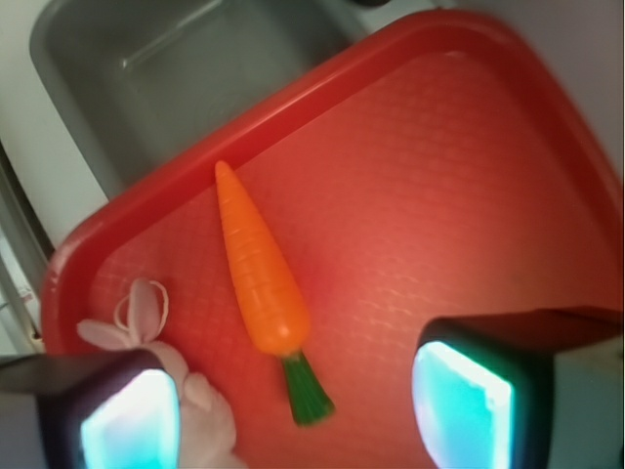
Q1. Find the depth of the point at (294, 126).
A1. 16.5 centimeters.

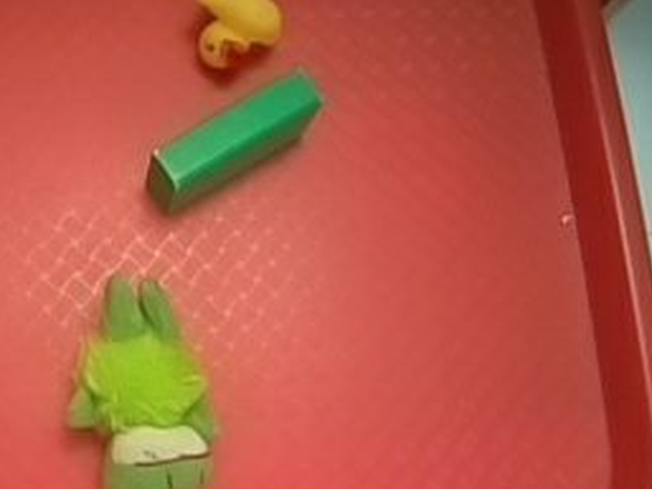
Q2. Find the depth of the point at (153, 158).
A2. 27.3 centimeters.

